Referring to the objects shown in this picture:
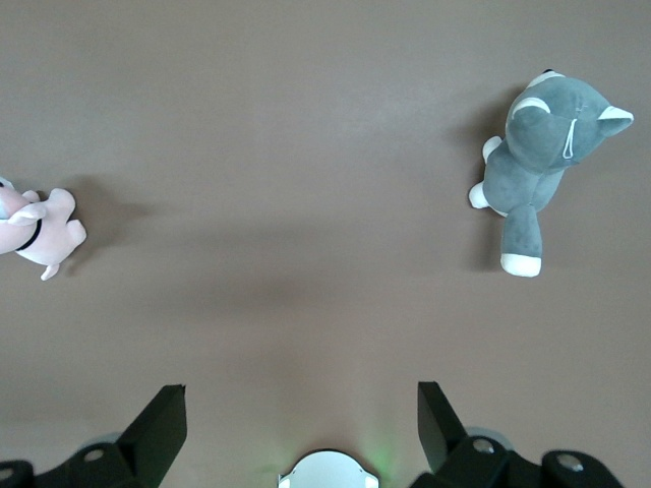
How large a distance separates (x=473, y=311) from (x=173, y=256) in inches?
20.54

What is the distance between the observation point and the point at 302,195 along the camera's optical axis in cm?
64.0

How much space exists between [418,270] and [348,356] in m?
0.196

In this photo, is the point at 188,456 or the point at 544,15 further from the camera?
the point at 188,456

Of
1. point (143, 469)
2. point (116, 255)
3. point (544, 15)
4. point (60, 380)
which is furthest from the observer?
point (60, 380)

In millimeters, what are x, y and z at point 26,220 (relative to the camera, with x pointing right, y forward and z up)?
(-395, 511, 33)

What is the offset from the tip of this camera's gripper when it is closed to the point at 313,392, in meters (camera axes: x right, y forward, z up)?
(-0.015, 0.553, -0.209)

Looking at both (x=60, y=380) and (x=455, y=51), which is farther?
(x=60, y=380)

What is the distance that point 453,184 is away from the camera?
0.631 m

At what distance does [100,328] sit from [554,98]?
0.785 meters

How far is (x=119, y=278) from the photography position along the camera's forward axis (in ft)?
2.215

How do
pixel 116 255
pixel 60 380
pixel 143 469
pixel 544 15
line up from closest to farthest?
pixel 143 469 → pixel 544 15 → pixel 116 255 → pixel 60 380

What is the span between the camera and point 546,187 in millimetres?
539

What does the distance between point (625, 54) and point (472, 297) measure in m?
0.433

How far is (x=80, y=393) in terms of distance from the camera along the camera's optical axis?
0.725 meters

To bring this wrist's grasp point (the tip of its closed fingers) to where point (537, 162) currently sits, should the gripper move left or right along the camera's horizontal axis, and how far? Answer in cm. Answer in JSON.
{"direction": "right", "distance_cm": 28.1}

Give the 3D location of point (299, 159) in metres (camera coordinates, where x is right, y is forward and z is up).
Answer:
(-0.045, 0.627, 0.138)

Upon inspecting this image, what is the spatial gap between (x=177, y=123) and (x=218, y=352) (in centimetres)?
39.5

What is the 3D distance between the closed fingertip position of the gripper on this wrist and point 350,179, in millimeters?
500

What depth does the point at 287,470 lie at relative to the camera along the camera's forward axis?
753 millimetres

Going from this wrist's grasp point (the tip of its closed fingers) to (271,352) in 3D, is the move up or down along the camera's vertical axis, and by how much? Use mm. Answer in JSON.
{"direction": "down", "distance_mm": 130}

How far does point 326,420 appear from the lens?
0.728 metres

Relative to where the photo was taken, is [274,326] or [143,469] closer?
[143,469]

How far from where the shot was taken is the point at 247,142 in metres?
0.623

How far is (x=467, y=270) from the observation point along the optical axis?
2.171ft

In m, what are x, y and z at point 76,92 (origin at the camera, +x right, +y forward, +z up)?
(-0.393, 0.610, 0.241)

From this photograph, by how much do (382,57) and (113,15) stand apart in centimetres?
41.1
